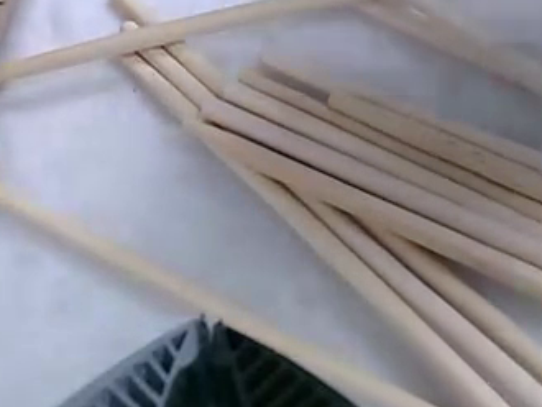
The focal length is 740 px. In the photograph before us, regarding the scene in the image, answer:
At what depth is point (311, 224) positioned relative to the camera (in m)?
0.172

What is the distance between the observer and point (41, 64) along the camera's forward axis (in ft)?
0.671

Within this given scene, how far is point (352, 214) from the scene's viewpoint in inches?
6.78

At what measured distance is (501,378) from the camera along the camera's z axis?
15.1cm

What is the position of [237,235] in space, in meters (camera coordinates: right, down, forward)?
(-0.008, 0.008, 0.178)

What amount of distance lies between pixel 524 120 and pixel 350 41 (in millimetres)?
48

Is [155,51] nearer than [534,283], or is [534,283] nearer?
[534,283]

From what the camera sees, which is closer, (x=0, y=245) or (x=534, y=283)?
(x=534, y=283)

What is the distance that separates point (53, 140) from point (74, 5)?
4.5cm

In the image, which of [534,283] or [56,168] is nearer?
[534,283]

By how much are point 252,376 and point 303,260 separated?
2.34 inches

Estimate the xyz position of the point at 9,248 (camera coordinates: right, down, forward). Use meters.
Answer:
(-0.066, 0.011, 0.187)

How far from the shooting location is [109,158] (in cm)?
19.4

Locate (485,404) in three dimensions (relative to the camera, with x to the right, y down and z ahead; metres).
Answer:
(0.043, 0.040, 0.149)

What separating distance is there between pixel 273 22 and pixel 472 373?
4.12 inches

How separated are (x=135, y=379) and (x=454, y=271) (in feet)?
0.267

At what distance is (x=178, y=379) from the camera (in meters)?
0.115

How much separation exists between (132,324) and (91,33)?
8.9 centimetres

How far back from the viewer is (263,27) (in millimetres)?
201

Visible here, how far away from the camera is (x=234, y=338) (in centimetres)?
12.7

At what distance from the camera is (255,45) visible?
19.9 centimetres
